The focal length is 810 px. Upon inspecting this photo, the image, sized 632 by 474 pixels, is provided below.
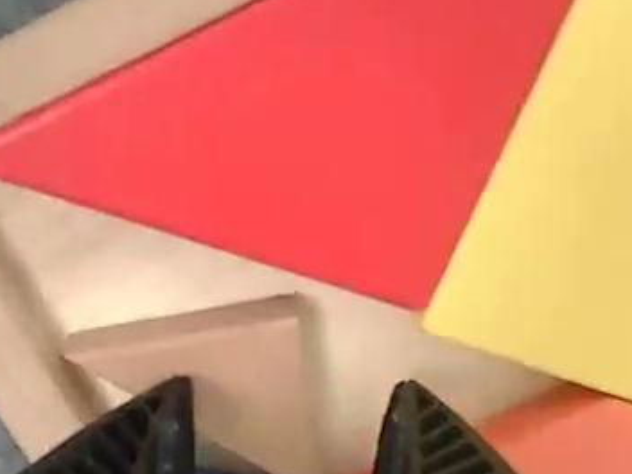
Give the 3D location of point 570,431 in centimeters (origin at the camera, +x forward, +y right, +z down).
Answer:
(12.8, 3.9, 3.0)

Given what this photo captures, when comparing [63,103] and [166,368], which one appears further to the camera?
[166,368]

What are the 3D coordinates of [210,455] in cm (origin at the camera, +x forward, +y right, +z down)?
(13.1, -1.7, 3.6)

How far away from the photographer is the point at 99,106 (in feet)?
0.334

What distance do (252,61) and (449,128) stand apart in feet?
0.090

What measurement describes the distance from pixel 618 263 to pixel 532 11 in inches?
1.51

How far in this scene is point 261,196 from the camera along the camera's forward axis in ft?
0.354

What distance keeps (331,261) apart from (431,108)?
24 mm

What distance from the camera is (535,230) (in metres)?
0.116

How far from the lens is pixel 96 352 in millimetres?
118

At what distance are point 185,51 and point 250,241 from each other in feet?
0.086

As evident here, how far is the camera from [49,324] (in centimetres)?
11.6

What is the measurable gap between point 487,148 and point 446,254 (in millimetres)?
15

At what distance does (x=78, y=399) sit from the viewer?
118 millimetres

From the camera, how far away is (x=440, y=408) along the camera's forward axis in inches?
4.49

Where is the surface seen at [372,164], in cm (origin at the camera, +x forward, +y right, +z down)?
(10.9, 0.7, -1.0)

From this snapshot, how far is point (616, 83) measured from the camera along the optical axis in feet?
0.362

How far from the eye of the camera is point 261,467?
13.1cm

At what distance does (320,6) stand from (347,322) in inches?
1.87
